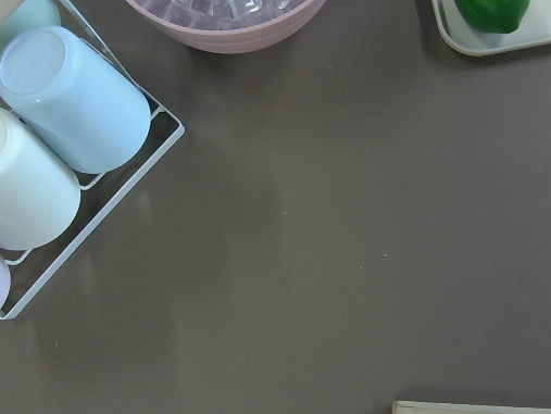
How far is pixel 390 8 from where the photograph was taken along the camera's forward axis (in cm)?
45.7

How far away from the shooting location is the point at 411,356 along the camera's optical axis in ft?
1.320

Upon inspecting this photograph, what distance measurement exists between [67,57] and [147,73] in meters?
0.170

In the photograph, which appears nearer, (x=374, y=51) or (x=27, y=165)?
(x=27, y=165)

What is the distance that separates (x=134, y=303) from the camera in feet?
1.379

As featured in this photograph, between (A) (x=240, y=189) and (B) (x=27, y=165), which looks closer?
(B) (x=27, y=165)

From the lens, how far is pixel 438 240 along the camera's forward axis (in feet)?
1.371

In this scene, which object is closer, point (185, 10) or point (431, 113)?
point (185, 10)

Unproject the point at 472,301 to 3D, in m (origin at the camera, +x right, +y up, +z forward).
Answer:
(0.158, -0.076, 0.408)

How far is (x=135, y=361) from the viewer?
1.351ft

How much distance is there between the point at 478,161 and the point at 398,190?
0.071 m

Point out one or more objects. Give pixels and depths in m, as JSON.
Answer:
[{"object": "pink ice bowl", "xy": [239, 32], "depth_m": 0.361}]

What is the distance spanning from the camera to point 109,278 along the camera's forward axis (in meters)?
0.425

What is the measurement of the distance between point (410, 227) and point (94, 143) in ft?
0.836

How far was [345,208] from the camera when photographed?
426 mm

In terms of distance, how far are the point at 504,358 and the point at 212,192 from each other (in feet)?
0.888

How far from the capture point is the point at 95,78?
0.999ft

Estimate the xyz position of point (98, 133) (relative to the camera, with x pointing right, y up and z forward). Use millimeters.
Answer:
(-113, 47, 321)
